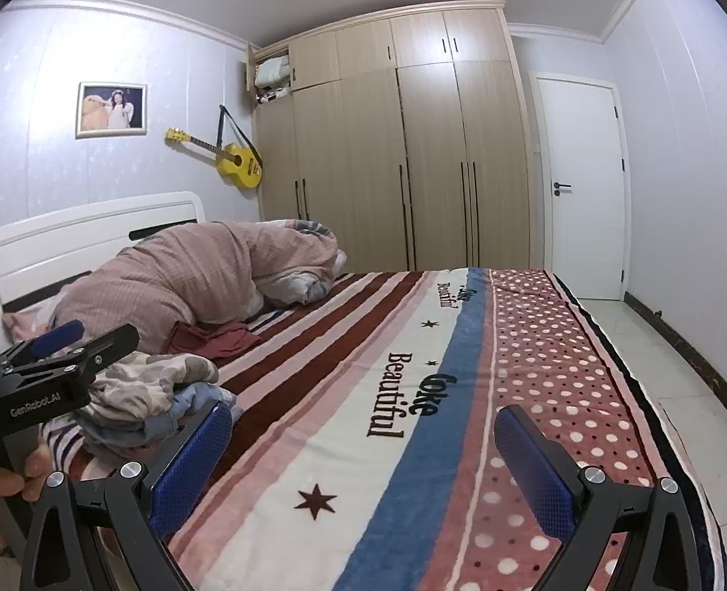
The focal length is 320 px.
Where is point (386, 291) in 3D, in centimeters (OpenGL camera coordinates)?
(8.8, 1.4, -120.7)

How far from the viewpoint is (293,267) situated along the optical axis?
3.743ft

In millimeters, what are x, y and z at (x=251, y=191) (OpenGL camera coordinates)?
(-955, 901, -2503)

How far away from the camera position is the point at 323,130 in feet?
7.18

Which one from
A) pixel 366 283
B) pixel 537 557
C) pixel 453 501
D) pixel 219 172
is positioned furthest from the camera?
pixel 219 172

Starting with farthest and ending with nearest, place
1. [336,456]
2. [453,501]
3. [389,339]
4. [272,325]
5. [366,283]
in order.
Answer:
[366,283], [272,325], [389,339], [336,456], [453,501]

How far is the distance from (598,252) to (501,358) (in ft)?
8.10

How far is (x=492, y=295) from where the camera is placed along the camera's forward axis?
1.01 metres

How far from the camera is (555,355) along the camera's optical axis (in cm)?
57.4

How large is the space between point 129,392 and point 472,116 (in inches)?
89.30

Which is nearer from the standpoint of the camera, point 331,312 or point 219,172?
point 331,312

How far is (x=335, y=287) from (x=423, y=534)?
3.903 feet

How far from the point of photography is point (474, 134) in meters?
1.85

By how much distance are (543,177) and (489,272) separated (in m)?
1.65

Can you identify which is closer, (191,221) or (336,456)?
(336,456)

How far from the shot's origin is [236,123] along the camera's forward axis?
7.200 ft

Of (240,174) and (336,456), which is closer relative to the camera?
(336,456)

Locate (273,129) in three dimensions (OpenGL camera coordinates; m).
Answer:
(-0.750, 1.403, -2.325)

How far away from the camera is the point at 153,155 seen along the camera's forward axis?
1543 millimetres

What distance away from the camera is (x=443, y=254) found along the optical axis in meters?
2.17

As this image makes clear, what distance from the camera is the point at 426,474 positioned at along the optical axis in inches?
13.55

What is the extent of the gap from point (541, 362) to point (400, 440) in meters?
0.35

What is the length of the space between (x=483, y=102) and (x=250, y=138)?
1.89 meters
